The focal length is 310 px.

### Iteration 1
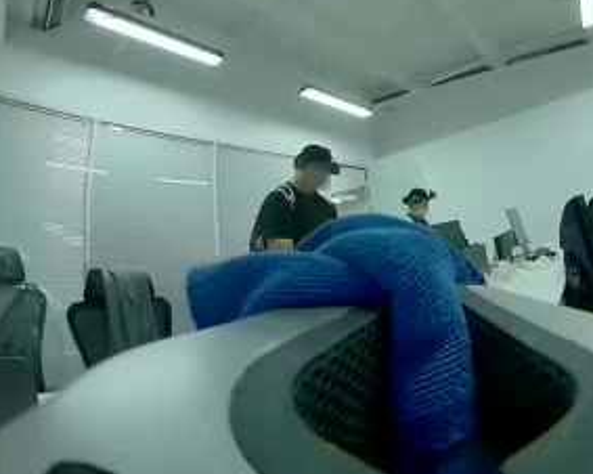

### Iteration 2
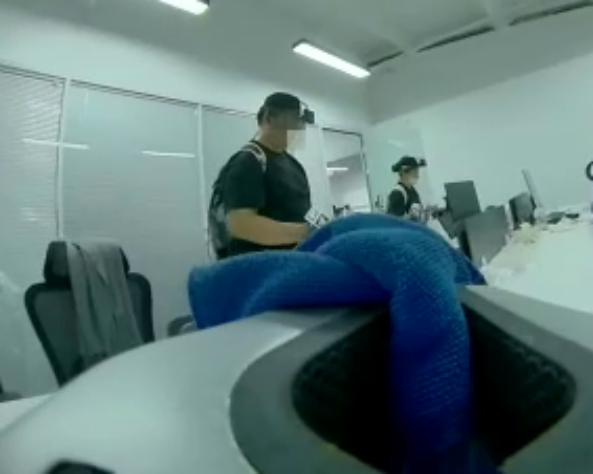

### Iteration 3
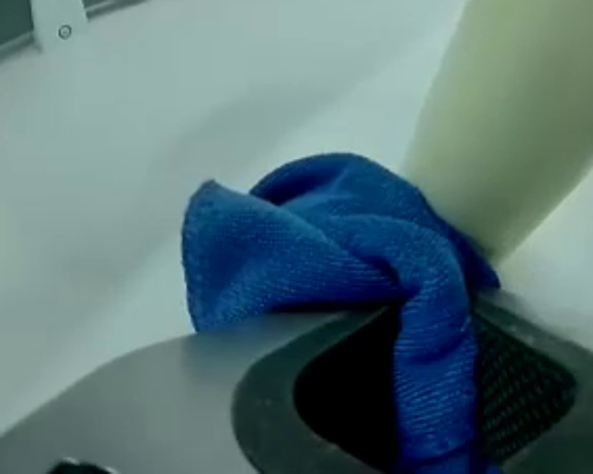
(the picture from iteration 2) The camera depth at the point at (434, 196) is 13.5 feet.
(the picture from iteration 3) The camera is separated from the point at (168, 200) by 0.6 feet.
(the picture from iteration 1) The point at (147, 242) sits 9.8 feet from the camera.
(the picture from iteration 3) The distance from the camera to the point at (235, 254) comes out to 0.3 feet.
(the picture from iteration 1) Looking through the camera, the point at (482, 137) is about 12.3 feet away.
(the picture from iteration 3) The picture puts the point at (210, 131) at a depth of 0.6 feet.
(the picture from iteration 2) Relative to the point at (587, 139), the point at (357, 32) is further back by 3.7 feet.
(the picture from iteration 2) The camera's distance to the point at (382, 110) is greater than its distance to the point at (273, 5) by 4.7 feet.
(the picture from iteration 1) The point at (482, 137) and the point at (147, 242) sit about 13.7 feet from each other.
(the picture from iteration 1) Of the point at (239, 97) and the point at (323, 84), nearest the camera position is the point at (239, 97).
